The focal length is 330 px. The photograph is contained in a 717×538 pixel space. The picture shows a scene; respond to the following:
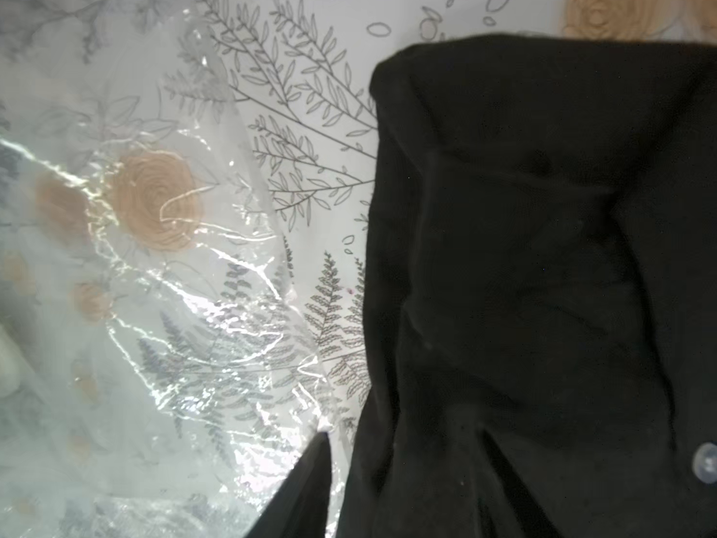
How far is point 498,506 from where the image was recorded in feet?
0.223

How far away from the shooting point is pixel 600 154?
0.313ft

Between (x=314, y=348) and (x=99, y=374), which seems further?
(x=99, y=374)

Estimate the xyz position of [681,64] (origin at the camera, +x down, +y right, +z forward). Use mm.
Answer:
(-58, 99, 87)

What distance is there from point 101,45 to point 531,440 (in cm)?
20.9

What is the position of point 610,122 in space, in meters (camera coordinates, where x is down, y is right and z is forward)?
(-0.043, 0.080, 0.093)

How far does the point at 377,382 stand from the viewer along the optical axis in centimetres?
12.8

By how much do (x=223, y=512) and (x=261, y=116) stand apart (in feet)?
0.596

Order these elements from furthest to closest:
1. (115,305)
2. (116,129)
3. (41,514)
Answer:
(41,514) > (115,305) > (116,129)

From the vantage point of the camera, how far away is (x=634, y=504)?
10.7 cm

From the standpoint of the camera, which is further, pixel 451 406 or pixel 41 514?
pixel 41 514

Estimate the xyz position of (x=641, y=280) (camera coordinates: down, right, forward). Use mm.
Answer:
(4, 91, 94)

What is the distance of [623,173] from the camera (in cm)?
9.5

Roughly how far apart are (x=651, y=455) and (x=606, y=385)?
1.14 inches

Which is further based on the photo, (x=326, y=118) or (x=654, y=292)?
(x=326, y=118)

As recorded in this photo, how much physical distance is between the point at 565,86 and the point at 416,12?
5.4cm

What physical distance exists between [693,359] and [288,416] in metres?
0.156

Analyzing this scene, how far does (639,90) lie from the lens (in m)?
0.090

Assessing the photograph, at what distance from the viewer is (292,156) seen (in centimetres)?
12.7

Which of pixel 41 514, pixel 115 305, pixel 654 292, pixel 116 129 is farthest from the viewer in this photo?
pixel 41 514

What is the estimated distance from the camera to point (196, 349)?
6.24 inches

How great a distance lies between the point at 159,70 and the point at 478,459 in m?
0.164

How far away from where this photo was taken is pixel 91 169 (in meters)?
0.148
